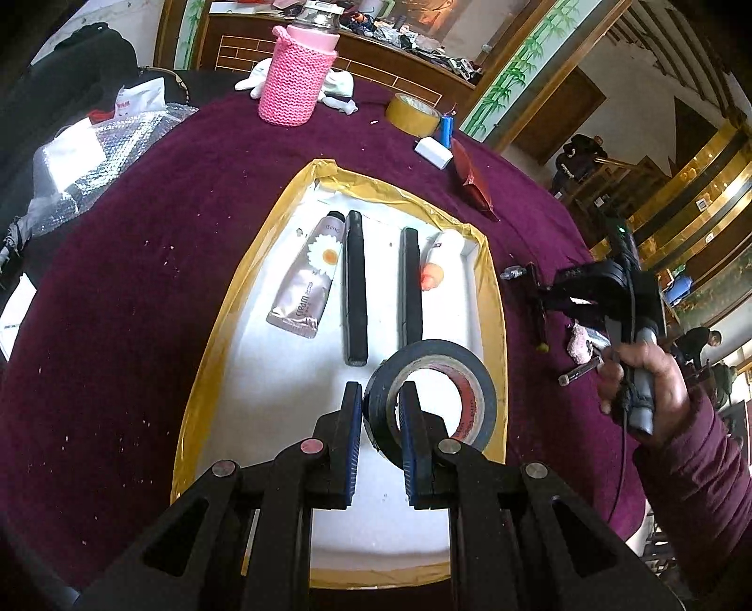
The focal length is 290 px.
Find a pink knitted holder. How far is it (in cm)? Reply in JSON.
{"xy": [288, 100], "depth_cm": 27.2}
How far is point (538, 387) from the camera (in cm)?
27.7
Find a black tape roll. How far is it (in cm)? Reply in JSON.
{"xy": [455, 361], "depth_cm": 12.7}
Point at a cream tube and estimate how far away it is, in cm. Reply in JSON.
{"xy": [299, 306], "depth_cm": 19.7}
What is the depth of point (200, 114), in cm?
25.7
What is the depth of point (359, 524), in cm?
14.5
